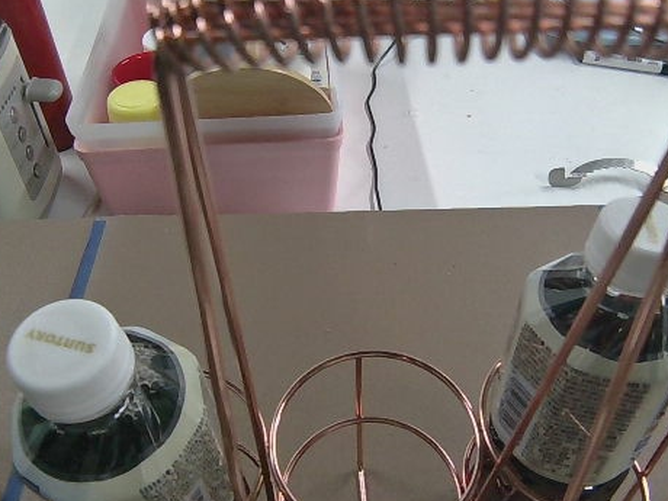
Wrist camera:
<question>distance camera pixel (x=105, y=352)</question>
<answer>roughly 18.3 centimetres</answer>
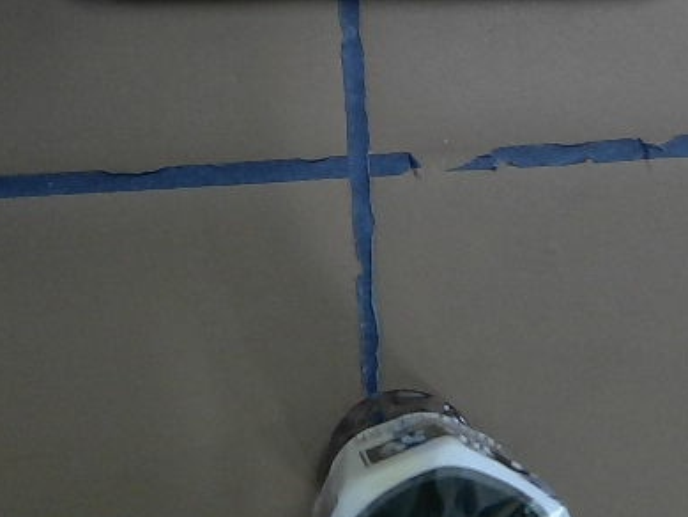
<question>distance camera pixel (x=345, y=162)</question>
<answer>roughly 35.8 centimetres</answer>
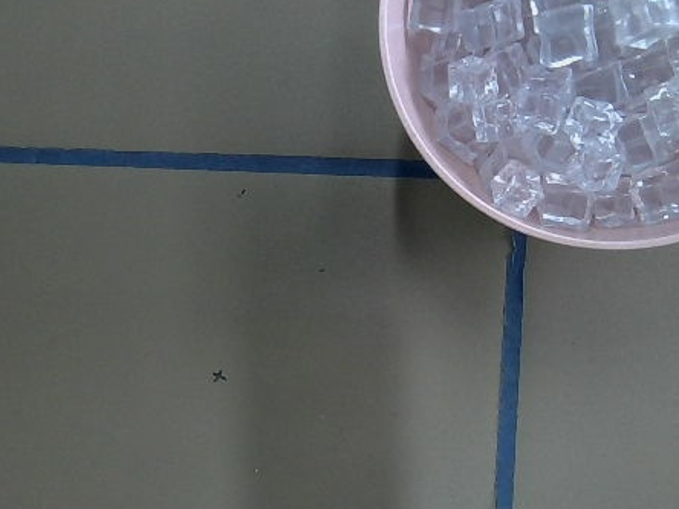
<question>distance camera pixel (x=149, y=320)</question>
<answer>roughly 42.8 centimetres</answer>
